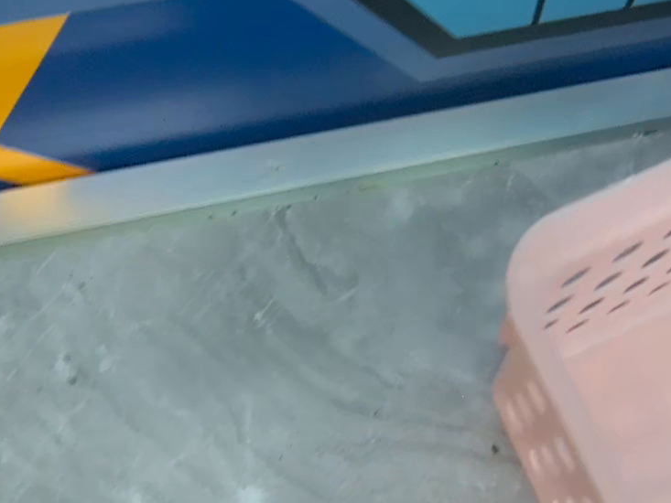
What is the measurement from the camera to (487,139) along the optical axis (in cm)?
24.4

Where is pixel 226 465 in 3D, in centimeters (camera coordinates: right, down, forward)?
(-3.5, 6.6, 20.1)

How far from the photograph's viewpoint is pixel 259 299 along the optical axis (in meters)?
0.222

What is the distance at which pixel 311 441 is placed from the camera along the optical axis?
201 millimetres

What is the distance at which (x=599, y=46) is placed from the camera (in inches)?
9.89

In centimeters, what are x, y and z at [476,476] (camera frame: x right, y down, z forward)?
(4.7, 6.9, 19.1)

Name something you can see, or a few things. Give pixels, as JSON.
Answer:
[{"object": "pink perforated basket", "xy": [565, 473]}]

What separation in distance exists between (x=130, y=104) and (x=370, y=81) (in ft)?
0.295

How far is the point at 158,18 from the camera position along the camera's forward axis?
22.1 cm

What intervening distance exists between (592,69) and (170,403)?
20.5 centimetres

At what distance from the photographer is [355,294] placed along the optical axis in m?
0.220

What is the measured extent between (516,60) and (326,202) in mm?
94

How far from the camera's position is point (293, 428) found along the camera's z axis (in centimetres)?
20.3

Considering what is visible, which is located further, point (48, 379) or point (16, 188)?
point (16, 188)

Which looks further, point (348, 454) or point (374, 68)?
point (374, 68)

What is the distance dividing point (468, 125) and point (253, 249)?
9.6 centimetres

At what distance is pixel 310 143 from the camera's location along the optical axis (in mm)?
252

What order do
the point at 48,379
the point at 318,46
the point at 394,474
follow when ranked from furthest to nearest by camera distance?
the point at 318,46 > the point at 48,379 > the point at 394,474
